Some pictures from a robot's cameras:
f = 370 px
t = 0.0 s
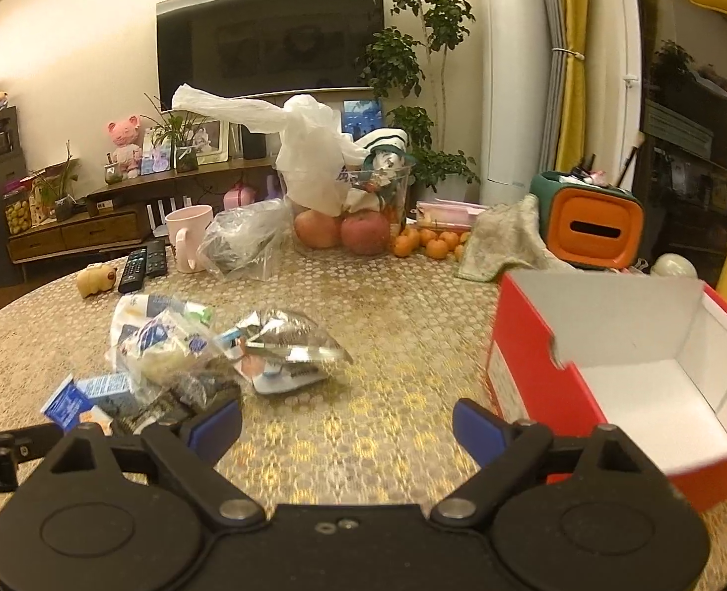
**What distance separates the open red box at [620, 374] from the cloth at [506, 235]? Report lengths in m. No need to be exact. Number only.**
0.31

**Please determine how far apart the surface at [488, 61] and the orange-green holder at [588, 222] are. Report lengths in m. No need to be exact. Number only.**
1.37

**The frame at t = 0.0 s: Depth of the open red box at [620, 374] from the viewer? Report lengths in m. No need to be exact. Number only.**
0.33

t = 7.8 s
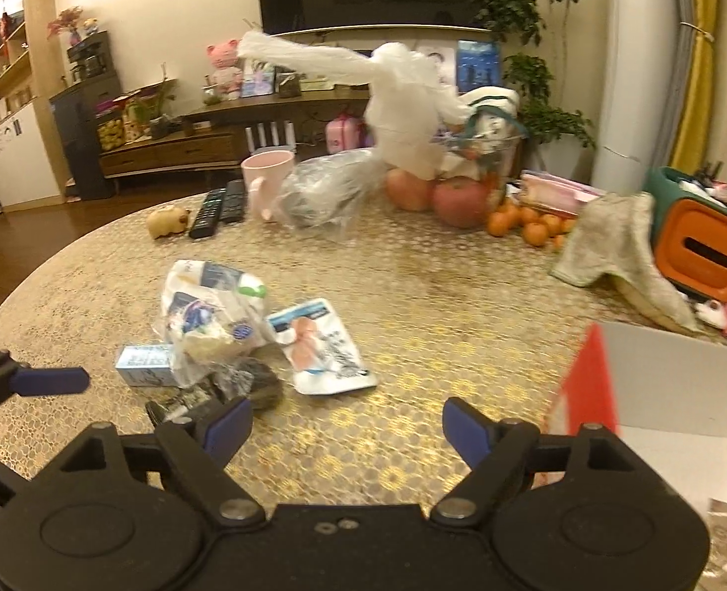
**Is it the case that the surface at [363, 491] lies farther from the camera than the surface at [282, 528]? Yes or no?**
yes

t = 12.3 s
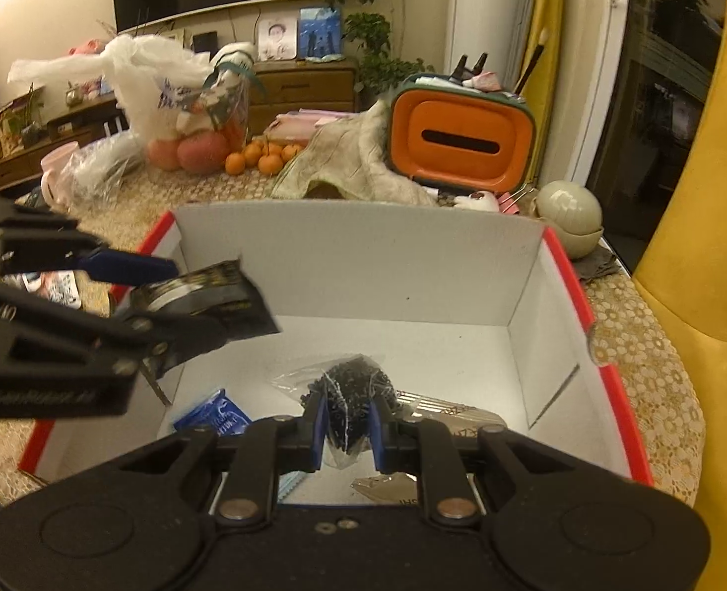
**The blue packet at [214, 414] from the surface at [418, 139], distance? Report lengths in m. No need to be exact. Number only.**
0.40

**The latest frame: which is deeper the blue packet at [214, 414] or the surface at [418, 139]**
surface at [418, 139]

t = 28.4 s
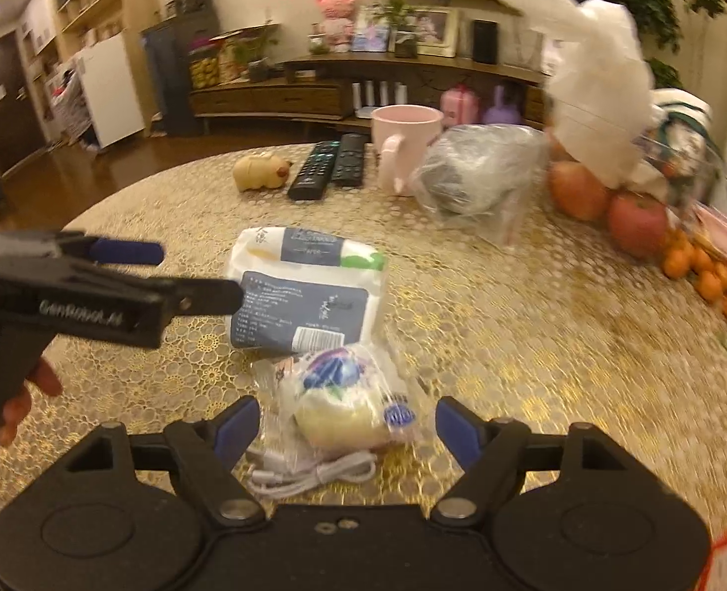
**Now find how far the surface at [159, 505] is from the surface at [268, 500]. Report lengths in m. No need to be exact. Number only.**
0.16

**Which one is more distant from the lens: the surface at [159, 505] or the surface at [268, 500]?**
surface at [268, 500]

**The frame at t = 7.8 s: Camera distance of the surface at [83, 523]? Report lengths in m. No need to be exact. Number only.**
0.04

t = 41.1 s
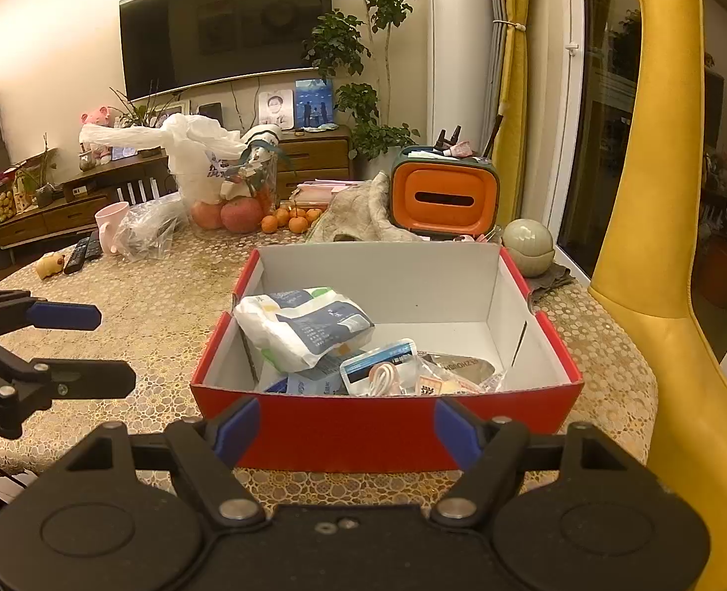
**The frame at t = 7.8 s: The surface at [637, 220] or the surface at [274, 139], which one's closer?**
surface at [637, 220]

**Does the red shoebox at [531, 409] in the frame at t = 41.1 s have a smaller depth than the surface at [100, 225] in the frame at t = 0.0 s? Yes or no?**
yes

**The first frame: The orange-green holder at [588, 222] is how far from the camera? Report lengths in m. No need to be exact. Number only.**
0.51

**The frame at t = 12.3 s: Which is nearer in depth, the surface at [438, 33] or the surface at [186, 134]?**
surface at [186, 134]

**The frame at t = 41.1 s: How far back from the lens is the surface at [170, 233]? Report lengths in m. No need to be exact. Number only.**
0.65

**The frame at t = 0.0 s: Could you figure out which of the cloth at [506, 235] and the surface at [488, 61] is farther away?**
surface at [488, 61]

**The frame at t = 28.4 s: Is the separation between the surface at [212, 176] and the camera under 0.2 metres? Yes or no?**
no

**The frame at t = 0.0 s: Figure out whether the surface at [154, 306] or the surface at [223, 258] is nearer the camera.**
surface at [154, 306]

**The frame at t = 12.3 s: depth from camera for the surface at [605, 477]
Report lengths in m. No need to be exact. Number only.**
0.06

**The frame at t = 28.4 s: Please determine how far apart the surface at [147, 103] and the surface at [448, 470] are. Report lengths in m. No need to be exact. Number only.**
3.26

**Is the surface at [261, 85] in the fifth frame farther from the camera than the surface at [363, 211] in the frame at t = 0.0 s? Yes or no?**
yes

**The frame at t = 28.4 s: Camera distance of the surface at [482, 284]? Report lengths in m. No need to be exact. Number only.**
0.31

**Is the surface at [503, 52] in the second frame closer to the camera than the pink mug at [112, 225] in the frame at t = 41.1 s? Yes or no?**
no

